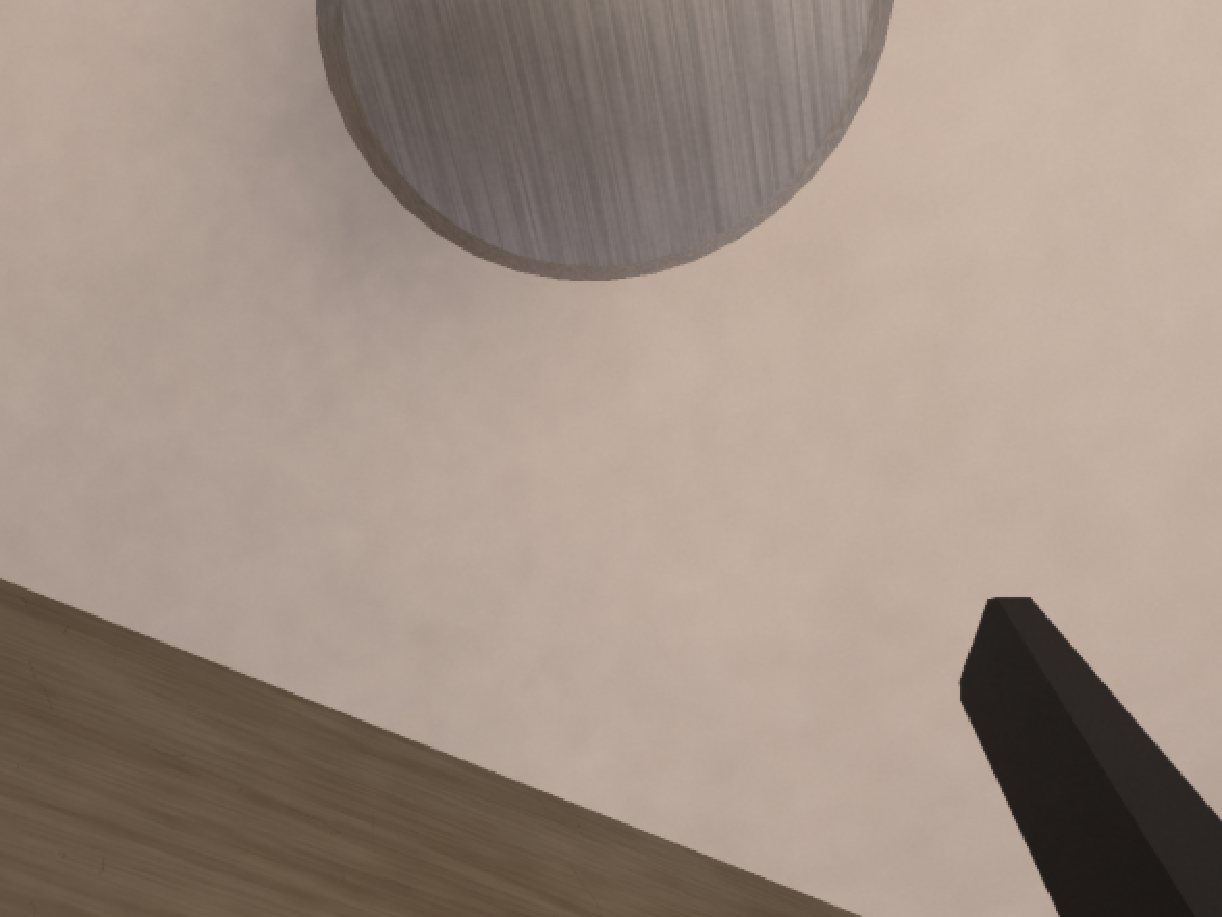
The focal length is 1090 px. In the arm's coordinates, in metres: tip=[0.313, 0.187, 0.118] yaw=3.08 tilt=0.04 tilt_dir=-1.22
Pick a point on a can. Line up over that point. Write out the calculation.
Can: at (599, 75)
Where the gripper would land: (451, 83)
Gap right in the picture ≈ 0.023 m
Gap up in the picture ≈ 0.028 m
Picture right, in the arm's axes = (cos(yaw), sin(yaw)) = (cos(3.08), sin(3.08)) = (-0.998, 0.062)
Picture up, in the arm's axes = (-sin(yaw), cos(yaw)) = (-0.062, -0.998)
Move = gap right × picture right + gap up × picture up = 0.023 × (-0.998, 0.062) + 0.028 × (-0.062, -0.998) = (-0.025, -0.027) m
Goal = tip + move = (0.313, 0.187) + (-0.025, -0.027) = (0.288, 0.160) m
Distance to move = √((-0.025)² + (-0.027)²) = 0.037 m
Lined up before moving (within 0.02 m)? 0.037 ≥ 0.02, so no
